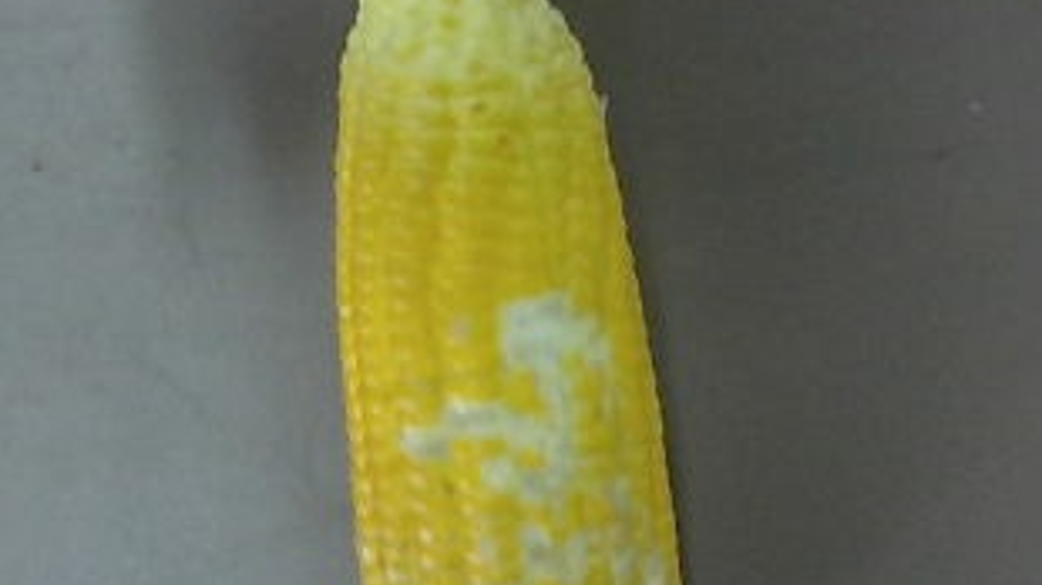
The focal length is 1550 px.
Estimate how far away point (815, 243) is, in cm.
21.9
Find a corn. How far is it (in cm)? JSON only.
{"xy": [515, 529], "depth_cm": 19.6}
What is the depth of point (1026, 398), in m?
0.222
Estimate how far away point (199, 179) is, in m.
0.209
